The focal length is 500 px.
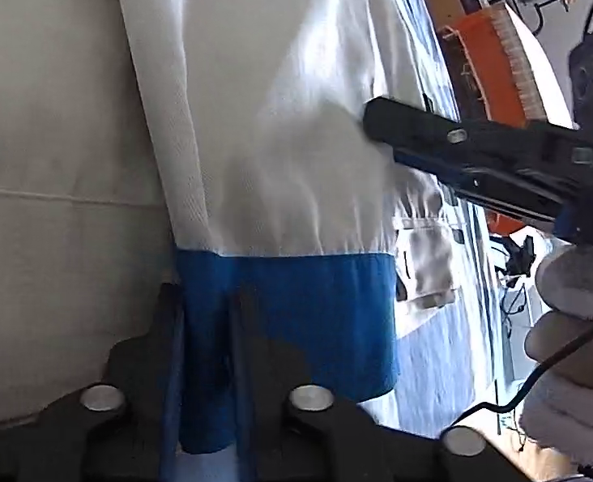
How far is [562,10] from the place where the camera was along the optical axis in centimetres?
273.5

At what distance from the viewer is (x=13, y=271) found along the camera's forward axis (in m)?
0.098

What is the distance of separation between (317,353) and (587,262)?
113 millimetres

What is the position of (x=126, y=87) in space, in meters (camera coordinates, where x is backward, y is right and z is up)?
(-0.129, -0.047, 0.043)

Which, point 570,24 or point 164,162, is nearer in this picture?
point 164,162

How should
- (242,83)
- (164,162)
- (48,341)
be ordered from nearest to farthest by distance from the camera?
(48,341) → (164,162) → (242,83)

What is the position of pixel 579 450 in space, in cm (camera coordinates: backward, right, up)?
(-18.2, 12.9, -9.5)

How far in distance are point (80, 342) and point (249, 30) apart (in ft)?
0.390

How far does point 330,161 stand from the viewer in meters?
0.175

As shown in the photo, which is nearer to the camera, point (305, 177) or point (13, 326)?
point (13, 326)

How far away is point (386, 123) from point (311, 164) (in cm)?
3.8

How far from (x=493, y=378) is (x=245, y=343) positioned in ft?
1.101

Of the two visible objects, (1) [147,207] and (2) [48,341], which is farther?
(1) [147,207]

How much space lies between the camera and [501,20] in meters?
1.529

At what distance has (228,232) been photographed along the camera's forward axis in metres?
0.140

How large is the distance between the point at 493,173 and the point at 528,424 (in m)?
0.117

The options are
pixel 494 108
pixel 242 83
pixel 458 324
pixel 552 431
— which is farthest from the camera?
pixel 494 108

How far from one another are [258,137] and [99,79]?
52 millimetres

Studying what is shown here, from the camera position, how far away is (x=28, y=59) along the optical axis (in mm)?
106

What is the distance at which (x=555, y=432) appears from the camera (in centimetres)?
18.7

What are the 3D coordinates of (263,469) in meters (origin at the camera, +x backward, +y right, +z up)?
(-0.072, -0.004, -0.036)

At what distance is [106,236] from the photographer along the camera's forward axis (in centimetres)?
11.9

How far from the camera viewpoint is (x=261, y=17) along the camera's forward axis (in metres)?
0.171
